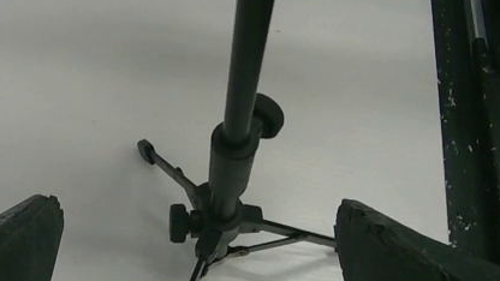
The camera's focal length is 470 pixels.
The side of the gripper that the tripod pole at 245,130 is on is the right.
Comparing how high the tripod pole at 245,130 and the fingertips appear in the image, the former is higher.
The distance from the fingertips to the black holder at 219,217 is 10 centimeters.
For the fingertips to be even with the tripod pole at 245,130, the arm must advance 4 centimeters.
